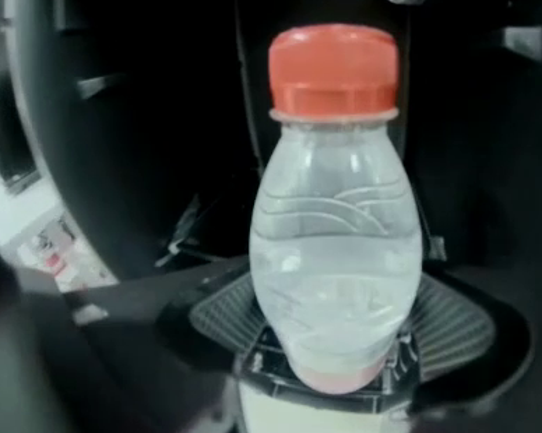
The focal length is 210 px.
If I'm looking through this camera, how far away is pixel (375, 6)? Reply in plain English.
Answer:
The image puts pixel (375, 6) at a depth of 168 millimetres.
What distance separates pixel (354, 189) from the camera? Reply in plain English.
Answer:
The depth at pixel (354, 189) is 59 millimetres.
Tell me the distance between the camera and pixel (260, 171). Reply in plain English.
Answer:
From the look of it, pixel (260, 171) is 432 millimetres from the camera.
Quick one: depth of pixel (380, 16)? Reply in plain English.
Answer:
From where the picture was taken, pixel (380, 16) is about 174 millimetres away.
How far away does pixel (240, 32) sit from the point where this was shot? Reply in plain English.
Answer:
The distance between the lens and pixel (240, 32) is 273 millimetres.
